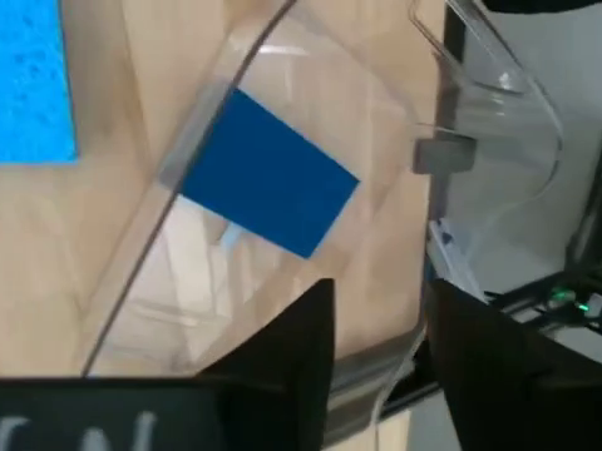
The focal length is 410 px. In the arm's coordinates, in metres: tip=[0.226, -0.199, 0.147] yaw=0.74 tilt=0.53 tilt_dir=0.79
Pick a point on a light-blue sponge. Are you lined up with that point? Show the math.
Light-blue sponge: pixel (8, 120)
Where the gripper would land: (237, 192)
Offset right in the picture ≈ -0.094 m
Offset up in the picture ≈ 0.042 m
Picture right, in the arm's axes = (cos(yaw), sin(yaw)) = (cos(0.74), sin(0.74)) = (0.738, 0.674)
Picture up, in the arm's axes = (-sin(yaw), cos(yaw)) = (-0.674, 0.738)
Move = offset right × picture right + offset up × picture up = -0.094 × (0.738, 0.674) + 0.042 × (-0.674, 0.738) = (-0.098, -0.032) m
Goal = tip + move = (0.226, -0.199) + (-0.098, -0.032) = (0.128, -0.231) m
Length of the move = √((-0.098)² + (-0.032)²) = 0.103 m
Lined up (within 0.02 m)? 0.103 ≥ 0.02, so no
